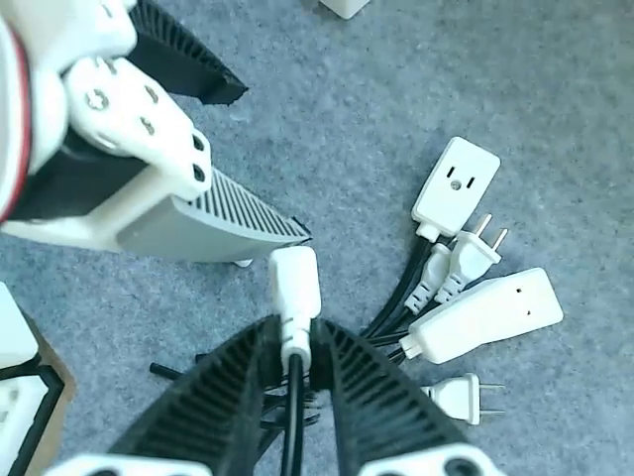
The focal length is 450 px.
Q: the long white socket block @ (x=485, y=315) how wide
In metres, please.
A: Just about 0.024 metres.
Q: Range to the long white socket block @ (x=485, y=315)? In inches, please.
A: Maybe 7.7 inches.
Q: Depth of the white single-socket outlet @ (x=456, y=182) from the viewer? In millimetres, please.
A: Depth: 237 millimetres.
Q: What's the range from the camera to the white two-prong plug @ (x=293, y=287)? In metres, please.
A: 0.134 metres from the camera.
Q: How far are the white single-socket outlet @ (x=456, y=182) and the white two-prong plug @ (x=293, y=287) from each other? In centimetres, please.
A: ~13.7 centimetres
